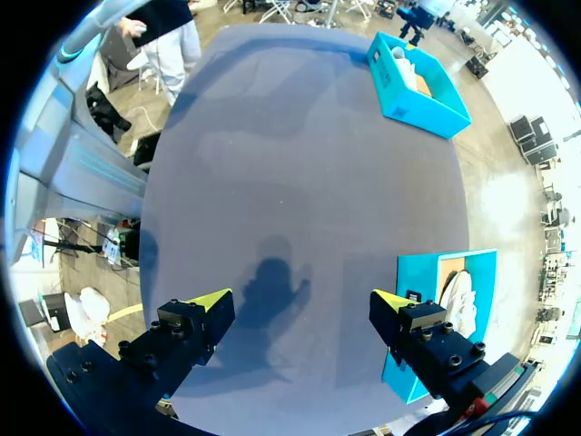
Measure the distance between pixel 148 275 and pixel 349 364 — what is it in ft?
1.783

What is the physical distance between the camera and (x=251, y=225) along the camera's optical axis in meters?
0.391

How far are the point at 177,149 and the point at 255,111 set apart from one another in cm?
22.7

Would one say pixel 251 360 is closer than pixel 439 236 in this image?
Yes

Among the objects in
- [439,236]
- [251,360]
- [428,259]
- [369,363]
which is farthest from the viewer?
[439,236]

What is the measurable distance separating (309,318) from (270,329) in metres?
0.087

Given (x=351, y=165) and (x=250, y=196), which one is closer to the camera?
(x=250, y=196)

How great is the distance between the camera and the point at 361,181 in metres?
0.435

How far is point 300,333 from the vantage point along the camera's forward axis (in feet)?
1.225

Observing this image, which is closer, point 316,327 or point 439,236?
point 316,327

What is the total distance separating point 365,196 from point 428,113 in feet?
1.140

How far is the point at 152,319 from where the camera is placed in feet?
1.069

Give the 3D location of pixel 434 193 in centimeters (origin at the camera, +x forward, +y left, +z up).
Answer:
(46.3, -38.6, 8.7)

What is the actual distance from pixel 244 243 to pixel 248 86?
44.3 cm

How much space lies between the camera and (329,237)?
0.408m

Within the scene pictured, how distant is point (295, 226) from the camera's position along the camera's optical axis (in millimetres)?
402

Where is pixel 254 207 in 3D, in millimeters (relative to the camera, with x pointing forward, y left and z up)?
(396, 103, 33)

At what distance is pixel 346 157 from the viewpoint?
438mm

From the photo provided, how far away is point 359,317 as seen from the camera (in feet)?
1.291

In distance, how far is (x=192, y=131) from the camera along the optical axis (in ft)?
1.310

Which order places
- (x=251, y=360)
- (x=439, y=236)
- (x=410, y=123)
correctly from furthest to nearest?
(x=410, y=123) > (x=439, y=236) > (x=251, y=360)

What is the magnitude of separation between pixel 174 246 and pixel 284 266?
0.257 metres

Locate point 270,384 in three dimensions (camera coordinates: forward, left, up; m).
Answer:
(0.344, 0.080, -0.400)
